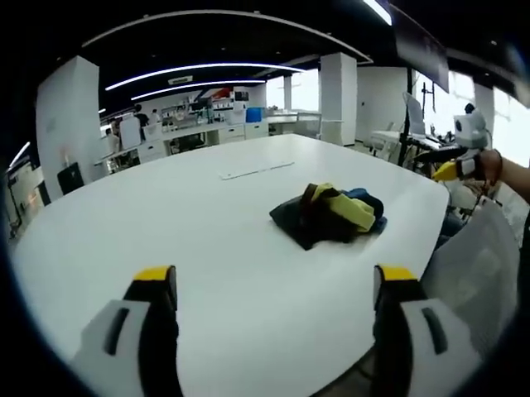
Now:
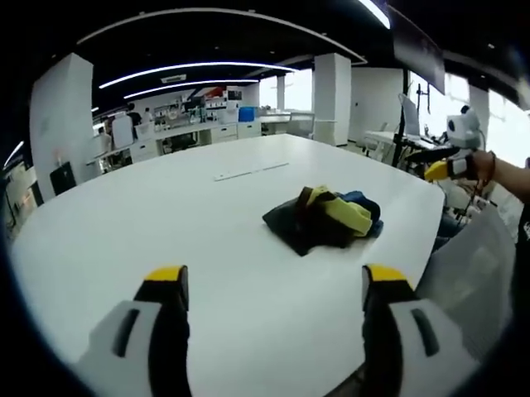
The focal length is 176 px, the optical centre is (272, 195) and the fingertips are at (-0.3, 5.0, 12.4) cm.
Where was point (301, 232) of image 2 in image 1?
[305, 226]
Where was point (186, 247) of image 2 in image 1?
[190, 246]
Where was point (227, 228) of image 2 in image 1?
[234, 225]
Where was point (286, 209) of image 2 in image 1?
[291, 206]
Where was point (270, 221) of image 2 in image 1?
[276, 216]
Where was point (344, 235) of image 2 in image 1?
[348, 230]
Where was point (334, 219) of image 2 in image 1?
[337, 215]
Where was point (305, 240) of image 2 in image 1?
[309, 235]
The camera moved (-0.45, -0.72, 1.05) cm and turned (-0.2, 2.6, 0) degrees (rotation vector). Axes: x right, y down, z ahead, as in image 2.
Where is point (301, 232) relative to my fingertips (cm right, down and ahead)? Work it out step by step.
Same point in image 1: (305, 226)
Lens distortion: small
Corrected for the turn = (305, 226) rotated by (0.2, -2.6, 0) degrees = (297, 225)
Shift in y = 225 - 232 = -7 px, too small to triangulate
Estimated depth ≈ 29.9 cm
Right of the camera = (x - centre x) × depth / focal length = (301 - 272) × 29.9 / 176 = 4.9 cm
Down from the camera = (y - centre y) × depth / focal length = (232 - 195) × 29.9 / 176 = 6.3 cm
Offset = (right, down, depth) - fingertips = (4.9, 6.3, 29.9) - (-0.3, 5.0, 12.4) = (5.2, 1.3, 17.5) cm
Between the fingers? no
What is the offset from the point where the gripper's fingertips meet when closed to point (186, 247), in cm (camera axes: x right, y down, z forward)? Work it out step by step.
Same point in image 1: (190, 246)
Lens distortion: too large to triangulate
Estimated depth ≈ 28.9 cm
Right of the camera ≈ -16.1 cm
Down from the camera ≈ 9.8 cm
Offset = (right, down, depth) - fingertips = (-16.1, 9.8, 28.9) - (-0.3, 5.0, 12.4) = (-15.8, 4.8, 16.5) cm
Between the fingers? no
